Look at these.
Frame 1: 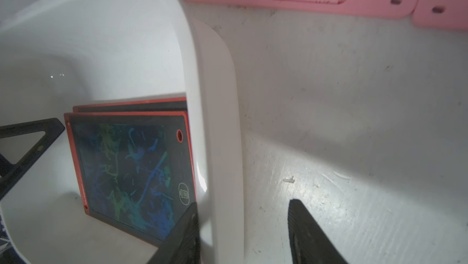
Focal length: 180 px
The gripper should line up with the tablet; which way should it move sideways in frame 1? Left
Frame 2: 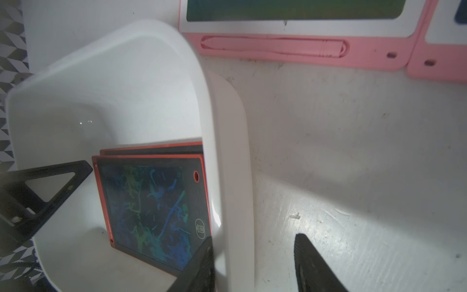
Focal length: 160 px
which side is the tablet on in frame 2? Left
